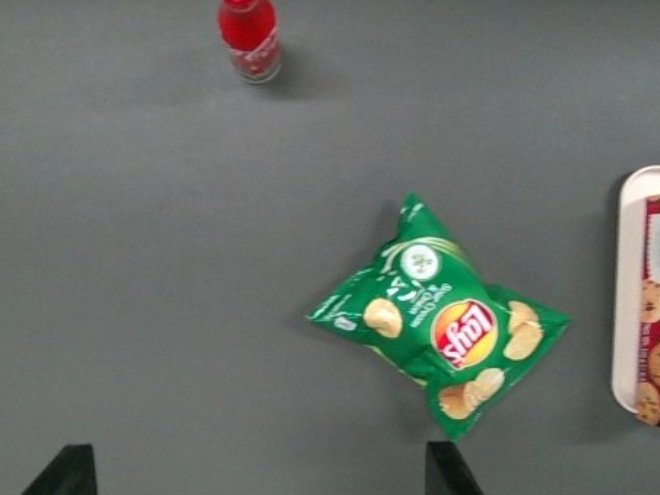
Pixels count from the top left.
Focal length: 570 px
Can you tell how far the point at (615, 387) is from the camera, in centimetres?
62.5
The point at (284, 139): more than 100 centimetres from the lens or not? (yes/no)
No.
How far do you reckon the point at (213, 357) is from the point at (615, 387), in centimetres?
43.5
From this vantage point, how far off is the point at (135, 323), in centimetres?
59.4
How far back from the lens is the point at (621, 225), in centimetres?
62.3
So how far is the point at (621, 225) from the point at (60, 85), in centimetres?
61.5
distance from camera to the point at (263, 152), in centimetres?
59.9
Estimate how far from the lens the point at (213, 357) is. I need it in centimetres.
60.0
